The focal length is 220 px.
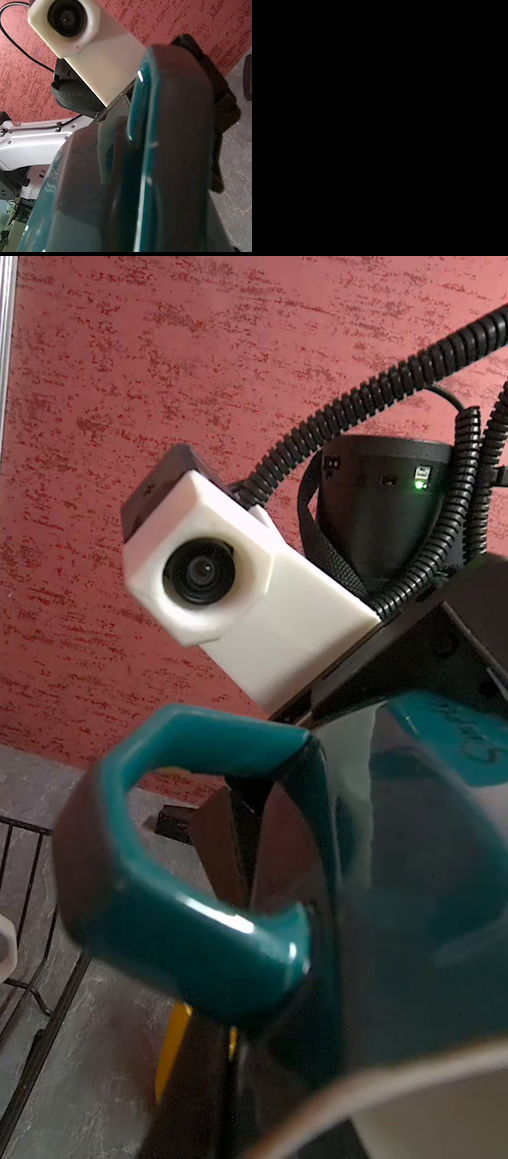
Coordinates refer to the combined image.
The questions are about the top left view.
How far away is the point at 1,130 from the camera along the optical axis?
0.355 meters

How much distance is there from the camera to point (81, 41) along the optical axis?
0.132m

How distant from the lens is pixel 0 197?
385 millimetres

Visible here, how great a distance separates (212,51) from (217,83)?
54.3 cm

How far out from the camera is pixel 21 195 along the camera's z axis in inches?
15.24

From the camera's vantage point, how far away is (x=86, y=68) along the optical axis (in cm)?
15.0

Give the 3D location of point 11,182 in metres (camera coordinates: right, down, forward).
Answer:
(-0.193, 0.090, 0.372)

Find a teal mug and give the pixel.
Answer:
[118,233]

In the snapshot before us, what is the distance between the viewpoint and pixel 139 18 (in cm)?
59.3

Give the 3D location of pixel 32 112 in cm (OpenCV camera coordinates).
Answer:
(-29.5, -4.0, 70.4)

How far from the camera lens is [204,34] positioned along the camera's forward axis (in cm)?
62.2

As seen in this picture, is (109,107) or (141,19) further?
(141,19)

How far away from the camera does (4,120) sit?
380 mm

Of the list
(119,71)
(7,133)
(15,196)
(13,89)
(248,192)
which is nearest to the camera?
(119,71)

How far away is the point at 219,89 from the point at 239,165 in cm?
33.8

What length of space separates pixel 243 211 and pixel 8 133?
41.2 centimetres

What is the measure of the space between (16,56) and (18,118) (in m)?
0.186
